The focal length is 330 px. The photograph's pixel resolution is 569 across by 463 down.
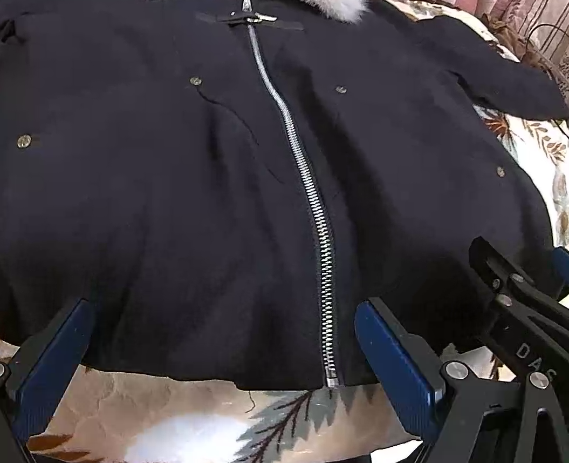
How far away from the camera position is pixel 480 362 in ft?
0.693

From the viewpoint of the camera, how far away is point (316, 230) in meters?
0.188

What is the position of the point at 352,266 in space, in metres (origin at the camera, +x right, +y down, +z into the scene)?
(0.039, 0.020, 0.186)

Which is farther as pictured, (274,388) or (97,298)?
(274,388)

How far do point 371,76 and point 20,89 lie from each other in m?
0.312

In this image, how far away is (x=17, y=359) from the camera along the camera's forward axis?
62 mm

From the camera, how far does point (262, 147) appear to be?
0.689ft

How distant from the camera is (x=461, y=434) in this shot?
0.177 ft

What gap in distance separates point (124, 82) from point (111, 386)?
0.633 ft

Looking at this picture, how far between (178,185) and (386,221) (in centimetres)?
11.3

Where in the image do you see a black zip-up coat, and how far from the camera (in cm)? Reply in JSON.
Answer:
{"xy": [142, 192], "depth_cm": 14.7}

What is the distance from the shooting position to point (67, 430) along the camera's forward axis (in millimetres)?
133

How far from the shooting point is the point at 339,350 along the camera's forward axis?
168 mm

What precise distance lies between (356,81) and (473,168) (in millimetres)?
133

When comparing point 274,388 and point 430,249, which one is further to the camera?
point 430,249

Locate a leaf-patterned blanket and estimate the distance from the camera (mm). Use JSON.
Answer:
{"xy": [206, 429], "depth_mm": 157}

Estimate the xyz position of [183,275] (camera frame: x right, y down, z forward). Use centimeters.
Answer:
(-4.2, 1.9, 13.6)

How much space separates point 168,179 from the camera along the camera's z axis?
0.512ft

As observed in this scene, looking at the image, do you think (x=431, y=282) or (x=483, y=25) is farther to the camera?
(x=483, y=25)
